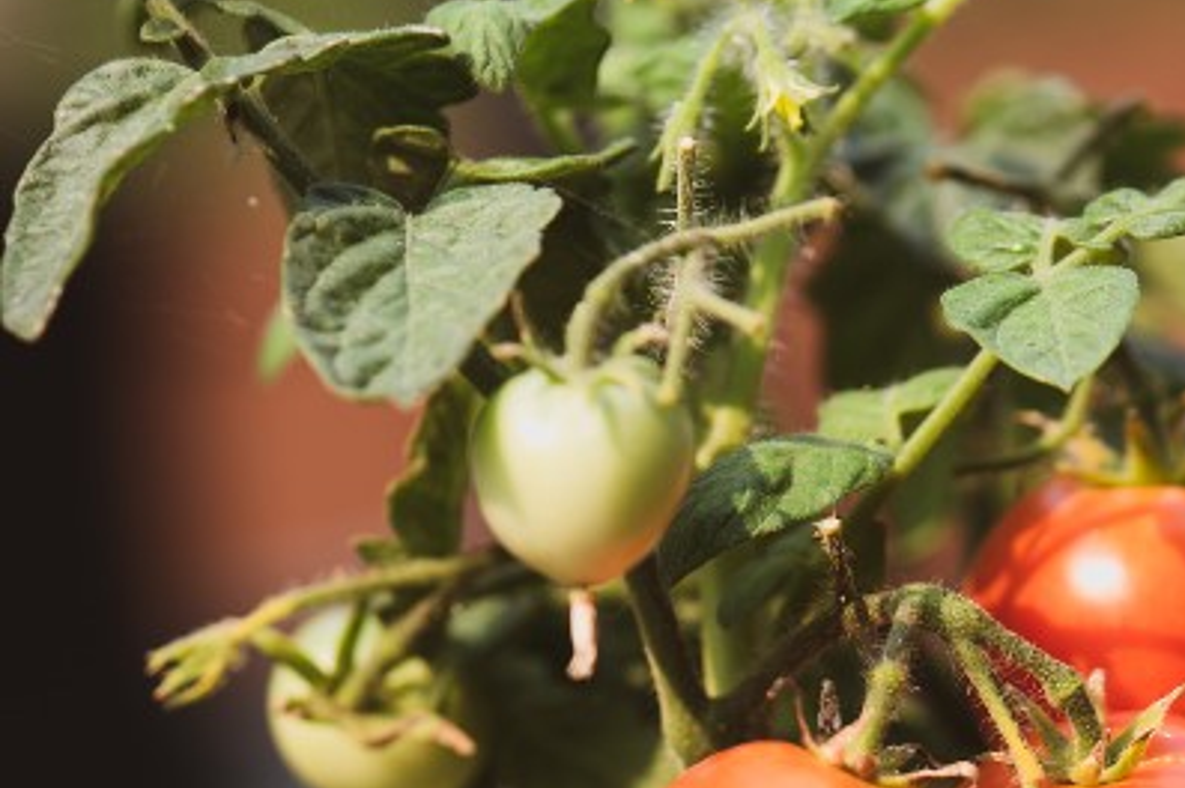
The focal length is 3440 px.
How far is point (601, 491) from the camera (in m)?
0.465
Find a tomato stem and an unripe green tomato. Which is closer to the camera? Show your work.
Tomato stem: at (258, 628), depth ≈ 53.5 cm
Unripe green tomato: at (583, 470), depth ≈ 46.4 cm
Compare the depths: 46.4 < 53.5
Answer: unripe green tomato
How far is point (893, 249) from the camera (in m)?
0.711
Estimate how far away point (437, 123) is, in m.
0.532
